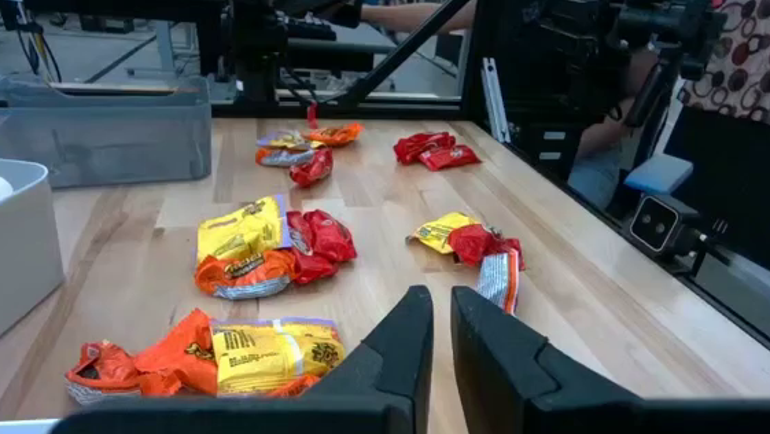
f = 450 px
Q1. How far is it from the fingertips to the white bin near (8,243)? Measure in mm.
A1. 285

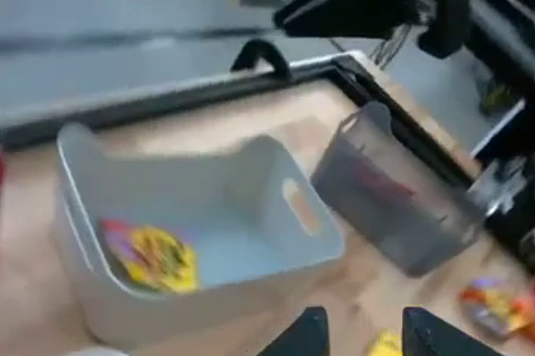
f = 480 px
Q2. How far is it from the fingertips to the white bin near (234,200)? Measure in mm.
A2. 376

